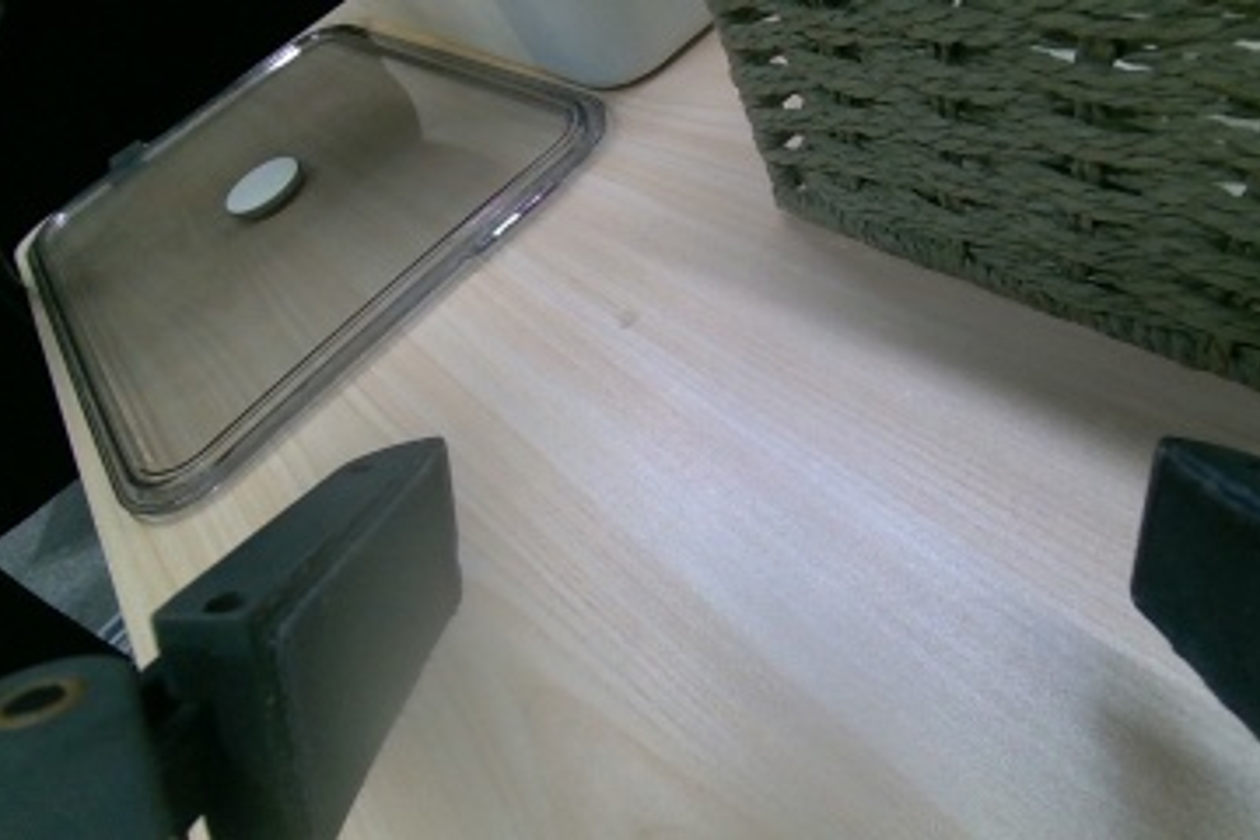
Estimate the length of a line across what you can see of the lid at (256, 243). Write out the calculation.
Actual span ≈ 20.4 cm
Edges: (82, 397), (466, 59)
Apparent span = √((466 - 82)² + (397 - 59)²) = 512 px
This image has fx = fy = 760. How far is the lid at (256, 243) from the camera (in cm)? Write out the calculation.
Depth = focal length · actual span / apparent span = 760 · 20.4 / 512 = 30.3 cm
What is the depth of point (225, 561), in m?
0.067
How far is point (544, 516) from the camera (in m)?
0.177
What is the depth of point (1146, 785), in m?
0.109
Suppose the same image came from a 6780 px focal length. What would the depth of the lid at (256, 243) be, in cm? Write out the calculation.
Depth = focal length · actual span / apparent span = 6780 · 20.4 / 512 = 270.1 cm
